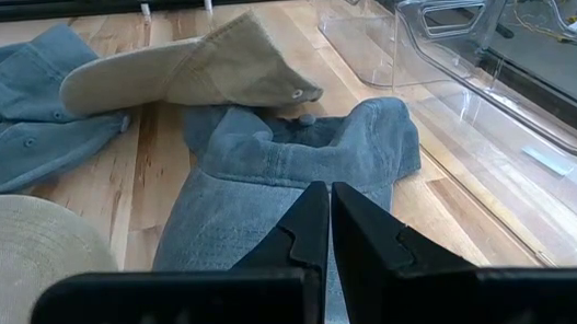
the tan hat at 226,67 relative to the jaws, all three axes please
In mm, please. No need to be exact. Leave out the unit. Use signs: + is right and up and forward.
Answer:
(-70, 7, 187)
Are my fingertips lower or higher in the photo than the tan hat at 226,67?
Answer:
lower
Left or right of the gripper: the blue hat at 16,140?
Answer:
left
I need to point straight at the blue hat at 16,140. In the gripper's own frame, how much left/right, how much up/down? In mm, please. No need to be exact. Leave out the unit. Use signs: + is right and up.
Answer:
(-257, -56)
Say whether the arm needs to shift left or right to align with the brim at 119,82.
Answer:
left
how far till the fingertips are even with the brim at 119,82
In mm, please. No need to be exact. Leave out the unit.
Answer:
190
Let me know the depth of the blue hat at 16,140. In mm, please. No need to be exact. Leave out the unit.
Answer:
305
